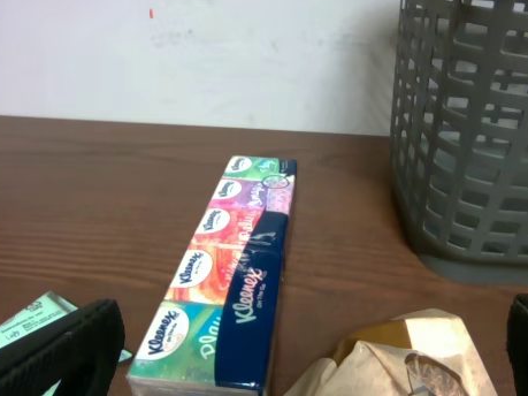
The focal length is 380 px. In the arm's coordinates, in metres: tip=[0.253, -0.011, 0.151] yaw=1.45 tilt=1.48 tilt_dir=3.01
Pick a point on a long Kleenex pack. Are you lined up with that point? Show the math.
Long Kleenex pack: at (203, 356)
Going straight down, the gripper lands: below the picture
Error right in the picture ~ -0.046 m
Error up in the picture ~ 0.066 m
Picture right, in the arm's axes = (cos(yaw), sin(yaw)) = (cos(1.45), sin(1.45)) = (0.121, 0.993)
Picture up, in the arm's axes = (-sin(yaw), cos(yaw)) = (-0.993, 0.121)
Move = error right * picture right + error up * picture up = -0.046 * (0.121, 0.993) + 0.066 * (-0.993, 0.121) = (-0.071, -0.038) m
Goal = tip + move = (0.253, -0.011) + (-0.071, -0.038) = (0.182, -0.049) m
Length of the move = sqrt((-0.071)**2 + (-0.038)**2) = 0.081 m
Lined up (within 0.02 m)? 0.081 >= 0.02, so no
